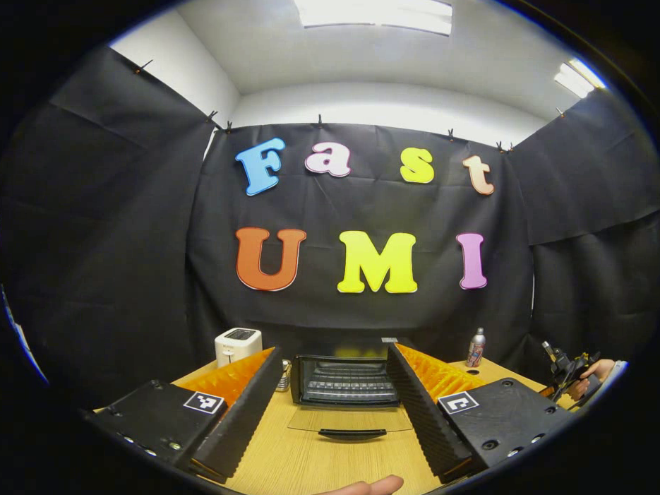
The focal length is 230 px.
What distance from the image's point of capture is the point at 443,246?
2.971ft

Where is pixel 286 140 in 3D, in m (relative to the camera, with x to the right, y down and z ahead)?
(-0.236, -0.654, 1.072)

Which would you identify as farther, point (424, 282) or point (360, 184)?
point (360, 184)

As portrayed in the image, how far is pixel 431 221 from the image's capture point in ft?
3.111

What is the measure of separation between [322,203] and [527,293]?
1.135 meters

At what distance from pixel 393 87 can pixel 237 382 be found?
2.508 metres

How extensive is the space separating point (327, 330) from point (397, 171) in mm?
889

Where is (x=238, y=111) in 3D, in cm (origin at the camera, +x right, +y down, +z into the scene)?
(-88.8, -147.5, 166.4)

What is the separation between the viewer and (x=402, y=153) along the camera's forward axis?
3.445 feet

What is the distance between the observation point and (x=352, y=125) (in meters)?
1.110

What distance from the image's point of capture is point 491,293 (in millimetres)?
826

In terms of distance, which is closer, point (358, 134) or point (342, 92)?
point (358, 134)

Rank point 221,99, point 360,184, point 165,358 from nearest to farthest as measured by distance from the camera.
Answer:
point 165,358
point 360,184
point 221,99

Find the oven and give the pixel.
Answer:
(344,380)

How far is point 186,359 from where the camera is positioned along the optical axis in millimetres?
702

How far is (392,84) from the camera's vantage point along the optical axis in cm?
164.0

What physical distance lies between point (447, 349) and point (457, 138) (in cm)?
128.6

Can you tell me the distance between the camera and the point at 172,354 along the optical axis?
648 millimetres
